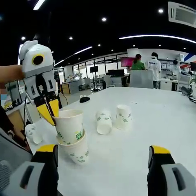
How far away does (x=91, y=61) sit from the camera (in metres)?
5.561

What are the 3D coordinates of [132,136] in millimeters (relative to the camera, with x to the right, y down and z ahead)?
(122, 134, 262)

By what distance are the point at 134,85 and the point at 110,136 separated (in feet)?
4.911

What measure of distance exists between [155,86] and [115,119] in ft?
7.948

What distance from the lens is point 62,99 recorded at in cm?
413.4

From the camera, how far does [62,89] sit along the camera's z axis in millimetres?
5176

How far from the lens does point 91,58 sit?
5534 millimetres

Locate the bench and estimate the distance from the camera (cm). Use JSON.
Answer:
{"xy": [163, 122], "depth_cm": 29.0}

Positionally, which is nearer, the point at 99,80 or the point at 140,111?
the point at 140,111

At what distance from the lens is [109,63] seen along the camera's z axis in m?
5.516

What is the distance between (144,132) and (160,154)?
0.242 meters

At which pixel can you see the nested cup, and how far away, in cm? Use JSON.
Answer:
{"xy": [69, 127], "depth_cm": 14.7}

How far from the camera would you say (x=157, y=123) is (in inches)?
11.75

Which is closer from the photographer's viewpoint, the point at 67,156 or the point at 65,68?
the point at 67,156

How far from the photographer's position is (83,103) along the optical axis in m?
0.703

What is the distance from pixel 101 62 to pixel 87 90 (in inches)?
85.01

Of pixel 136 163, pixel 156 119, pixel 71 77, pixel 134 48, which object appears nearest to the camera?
pixel 136 163

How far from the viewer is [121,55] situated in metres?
5.170

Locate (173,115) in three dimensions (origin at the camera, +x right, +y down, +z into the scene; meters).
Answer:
(0.405, 0.081, 0.321)
